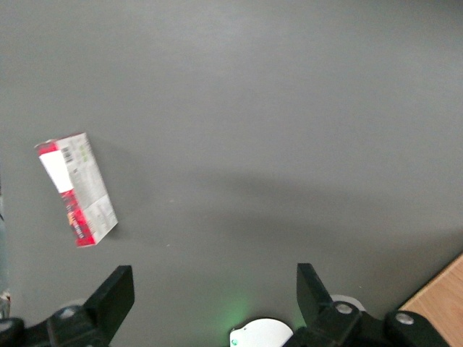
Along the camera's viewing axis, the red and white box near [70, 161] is 527mm out.
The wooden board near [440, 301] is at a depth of 600mm.
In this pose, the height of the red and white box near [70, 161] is 106mm.
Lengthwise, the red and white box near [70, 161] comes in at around 210mm.
